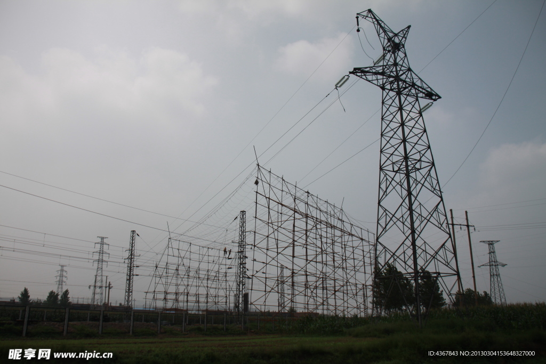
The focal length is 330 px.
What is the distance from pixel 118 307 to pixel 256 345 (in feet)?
140

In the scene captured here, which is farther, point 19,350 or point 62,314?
point 62,314

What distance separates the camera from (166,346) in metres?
13.0

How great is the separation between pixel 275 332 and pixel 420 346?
14270 mm

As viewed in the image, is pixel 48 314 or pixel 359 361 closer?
pixel 359 361

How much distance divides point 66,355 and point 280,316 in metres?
17.1

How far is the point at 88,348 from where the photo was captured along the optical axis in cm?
1092

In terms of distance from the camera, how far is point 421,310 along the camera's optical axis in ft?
50.0

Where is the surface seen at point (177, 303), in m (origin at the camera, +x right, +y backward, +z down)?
(-11.01, -38.16, 13.98)

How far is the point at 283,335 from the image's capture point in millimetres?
22000

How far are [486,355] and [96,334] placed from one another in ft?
59.9

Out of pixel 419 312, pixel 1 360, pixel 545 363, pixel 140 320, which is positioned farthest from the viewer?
pixel 140 320

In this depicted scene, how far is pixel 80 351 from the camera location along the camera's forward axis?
31.5 feet

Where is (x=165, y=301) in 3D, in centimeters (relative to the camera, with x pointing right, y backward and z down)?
(-1177, -3634, 1314)

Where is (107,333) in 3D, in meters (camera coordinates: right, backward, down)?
(-9.41, -18.86, 8.61)

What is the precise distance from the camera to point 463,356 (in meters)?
11.9

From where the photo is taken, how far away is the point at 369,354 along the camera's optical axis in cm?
1223

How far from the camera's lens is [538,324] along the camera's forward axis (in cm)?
1556

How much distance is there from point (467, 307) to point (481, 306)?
10.6 feet

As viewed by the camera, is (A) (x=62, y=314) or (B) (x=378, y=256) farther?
(A) (x=62, y=314)

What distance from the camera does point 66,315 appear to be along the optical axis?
55.8 feet

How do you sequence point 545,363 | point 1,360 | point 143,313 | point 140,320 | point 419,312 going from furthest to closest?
point 140,320, point 143,313, point 419,312, point 545,363, point 1,360

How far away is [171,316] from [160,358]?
2155 cm
